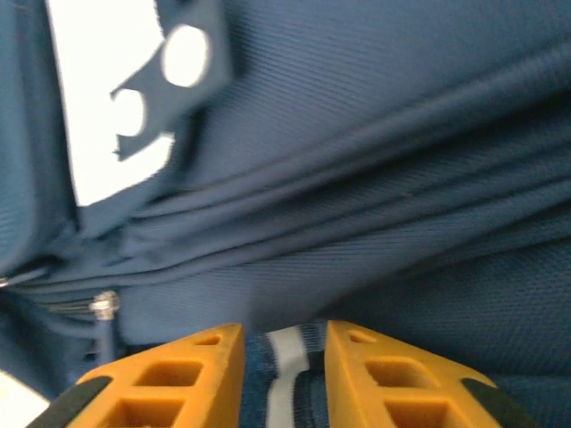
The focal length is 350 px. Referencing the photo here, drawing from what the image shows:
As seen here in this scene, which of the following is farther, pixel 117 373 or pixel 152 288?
pixel 152 288

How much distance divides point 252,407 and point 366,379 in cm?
5.3

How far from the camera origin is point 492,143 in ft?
0.21

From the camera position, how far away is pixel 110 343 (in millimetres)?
129

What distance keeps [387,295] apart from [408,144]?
0.128 feet

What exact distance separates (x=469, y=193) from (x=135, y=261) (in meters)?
0.10

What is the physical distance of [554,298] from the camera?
0.07 metres

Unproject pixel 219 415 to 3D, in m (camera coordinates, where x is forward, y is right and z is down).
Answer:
(0.065, -0.013, 0.038)

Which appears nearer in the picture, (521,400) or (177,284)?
(521,400)

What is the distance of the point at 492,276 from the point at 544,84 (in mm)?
41

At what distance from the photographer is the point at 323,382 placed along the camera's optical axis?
0.09 metres

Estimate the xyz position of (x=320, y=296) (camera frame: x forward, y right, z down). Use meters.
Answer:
(0.088, 0.008, 0.021)

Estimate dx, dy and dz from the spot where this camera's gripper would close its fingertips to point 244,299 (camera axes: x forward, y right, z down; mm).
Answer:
(3, -13, -12)

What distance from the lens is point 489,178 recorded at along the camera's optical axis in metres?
0.07

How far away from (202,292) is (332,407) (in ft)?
0.15

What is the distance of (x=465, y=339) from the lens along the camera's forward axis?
0.08 m

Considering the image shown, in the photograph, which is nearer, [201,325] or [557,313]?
[557,313]

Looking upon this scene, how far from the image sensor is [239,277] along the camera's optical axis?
0.10 metres

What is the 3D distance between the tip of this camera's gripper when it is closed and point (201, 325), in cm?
2.9

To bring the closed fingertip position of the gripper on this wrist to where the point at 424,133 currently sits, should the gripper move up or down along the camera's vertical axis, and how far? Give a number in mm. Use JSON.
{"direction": "up", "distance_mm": 50}

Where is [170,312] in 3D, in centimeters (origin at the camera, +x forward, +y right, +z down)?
(11.0, -3.7, 3.2)

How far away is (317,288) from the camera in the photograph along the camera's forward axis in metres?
0.09

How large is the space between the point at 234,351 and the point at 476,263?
0.06 metres

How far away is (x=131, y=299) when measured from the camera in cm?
12.2

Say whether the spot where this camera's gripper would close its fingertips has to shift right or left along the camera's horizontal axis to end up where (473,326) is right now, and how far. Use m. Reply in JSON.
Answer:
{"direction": "right", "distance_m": 0.040}
